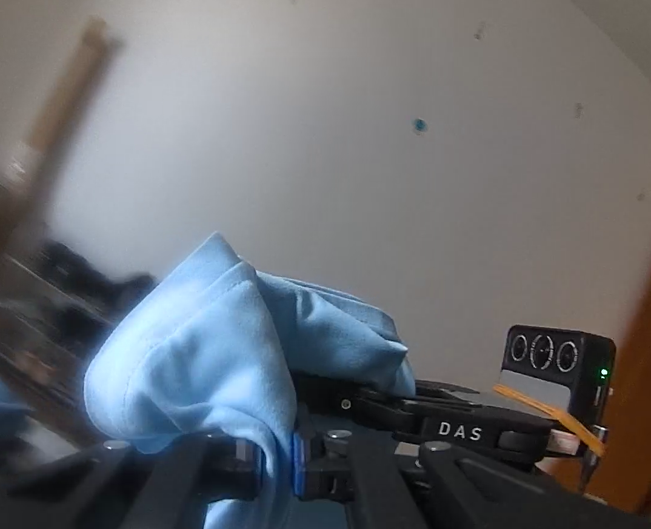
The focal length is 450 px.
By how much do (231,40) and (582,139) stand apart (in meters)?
1.448

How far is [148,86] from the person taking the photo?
4.475ft

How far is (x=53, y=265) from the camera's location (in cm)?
120.2

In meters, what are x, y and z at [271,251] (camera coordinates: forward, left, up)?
(1.491, 0.177, 0.044)

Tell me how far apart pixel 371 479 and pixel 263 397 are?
0.189 ft

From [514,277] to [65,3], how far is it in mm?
1969

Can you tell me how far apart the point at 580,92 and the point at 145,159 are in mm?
1792

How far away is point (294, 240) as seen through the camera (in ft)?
4.935

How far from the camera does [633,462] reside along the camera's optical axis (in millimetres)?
1657

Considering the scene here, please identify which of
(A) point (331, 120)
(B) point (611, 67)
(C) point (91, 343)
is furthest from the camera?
(B) point (611, 67)

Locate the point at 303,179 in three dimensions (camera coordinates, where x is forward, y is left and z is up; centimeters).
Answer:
(149.0, 6.8, 28.1)

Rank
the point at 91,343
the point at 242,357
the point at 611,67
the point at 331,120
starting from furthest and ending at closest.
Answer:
the point at 611,67 > the point at 331,120 > the point at 91,343 > the point at 242,357

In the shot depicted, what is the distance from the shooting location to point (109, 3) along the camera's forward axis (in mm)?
1310

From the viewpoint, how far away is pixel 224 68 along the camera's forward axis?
55.72 inches

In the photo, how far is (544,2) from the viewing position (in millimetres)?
1657

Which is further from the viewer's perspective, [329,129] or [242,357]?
[329,129]

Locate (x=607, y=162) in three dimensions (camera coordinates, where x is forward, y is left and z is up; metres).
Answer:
(1.704, -1.256, 0.478)

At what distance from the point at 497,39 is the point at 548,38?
0.991ft

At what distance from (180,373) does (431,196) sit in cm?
152.5

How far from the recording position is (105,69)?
1.323 m

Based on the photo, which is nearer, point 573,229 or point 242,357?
point 242,357

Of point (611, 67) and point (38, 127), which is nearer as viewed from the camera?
point (38, 127)

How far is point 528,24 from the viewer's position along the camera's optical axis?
163.7cm
